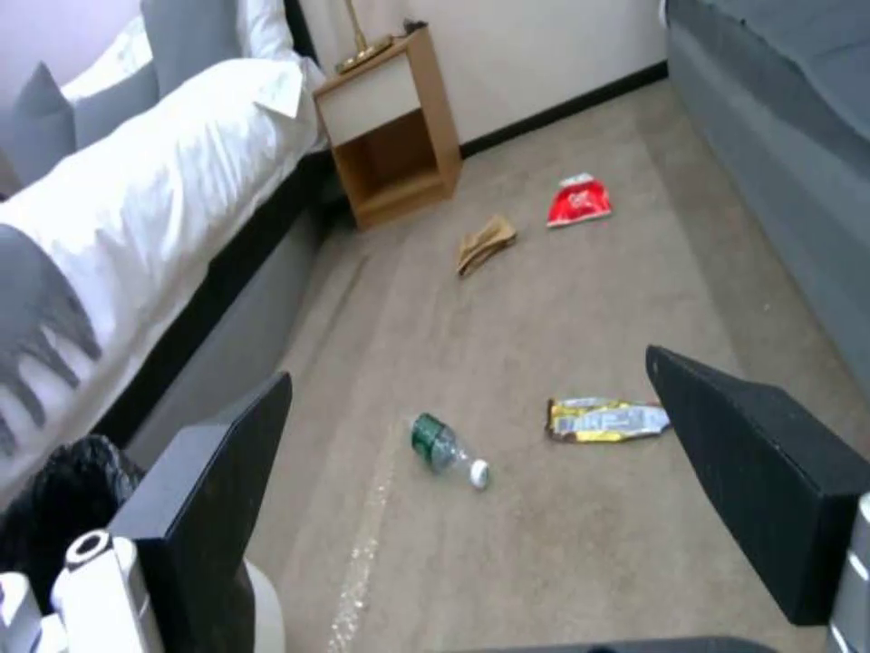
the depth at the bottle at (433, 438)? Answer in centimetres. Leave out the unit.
76.1
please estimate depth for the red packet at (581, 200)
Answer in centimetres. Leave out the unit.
117.5
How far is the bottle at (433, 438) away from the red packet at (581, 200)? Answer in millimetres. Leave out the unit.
687
